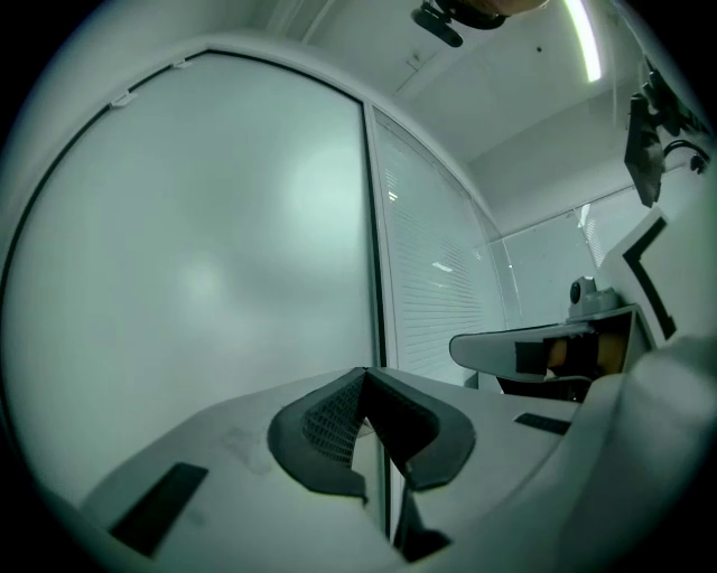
1. What's the depth to the spot at (441, 311)? Answer in a sentence.
The spot at (441, 311) sits 21.6in from the camera.
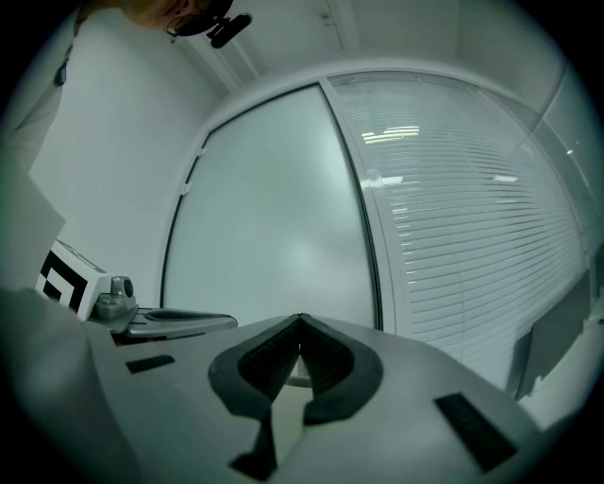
2. What's the depth to the spot at (263, 154)? Answer in a sentence.
The spot at (263, 154) sits 20.3in from the camera.
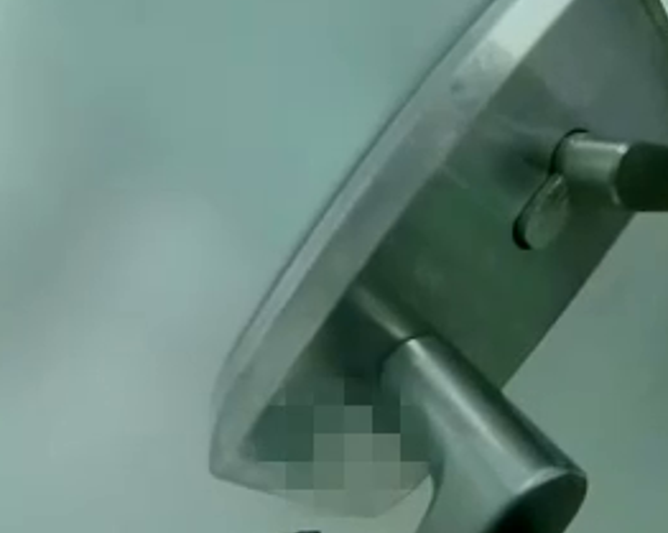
3. What's the depth to the spot at (146, 31)? Answer in a sentence.
The spot at (146, 31) sits 23.2in from the camera.
